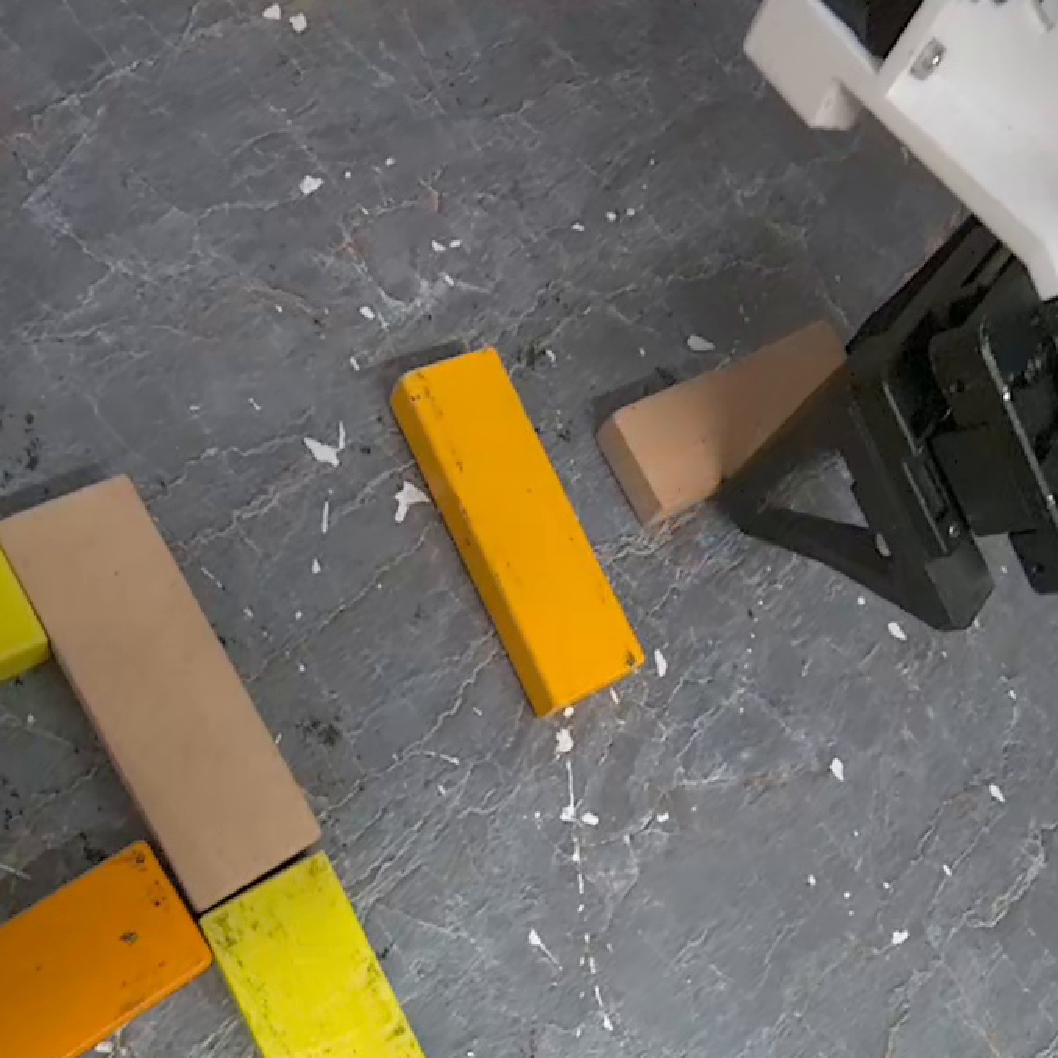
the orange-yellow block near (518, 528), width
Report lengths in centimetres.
Roughly 3.2 centimeters.
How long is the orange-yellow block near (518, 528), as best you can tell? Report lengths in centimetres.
Roughly 9.0 centimeters.
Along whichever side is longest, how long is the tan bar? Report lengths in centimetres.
Roughly 8.8 centimeters.
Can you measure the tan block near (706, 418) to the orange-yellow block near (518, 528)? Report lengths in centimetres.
Roughly 7.2 centimeters.
